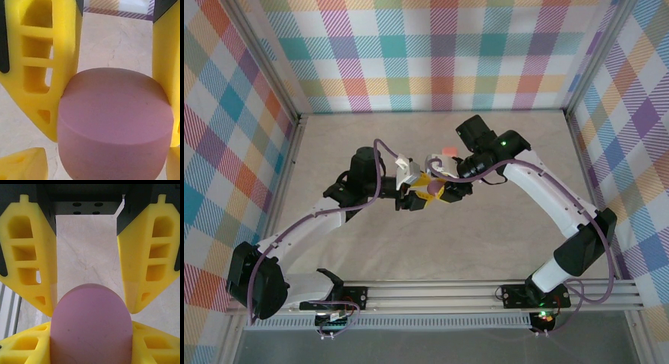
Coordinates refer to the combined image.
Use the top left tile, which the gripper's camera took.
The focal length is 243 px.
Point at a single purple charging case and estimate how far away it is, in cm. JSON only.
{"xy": [115, 154], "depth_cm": 6.8}
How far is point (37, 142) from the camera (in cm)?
36.8
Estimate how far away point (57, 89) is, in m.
0.085
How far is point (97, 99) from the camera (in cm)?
8.2
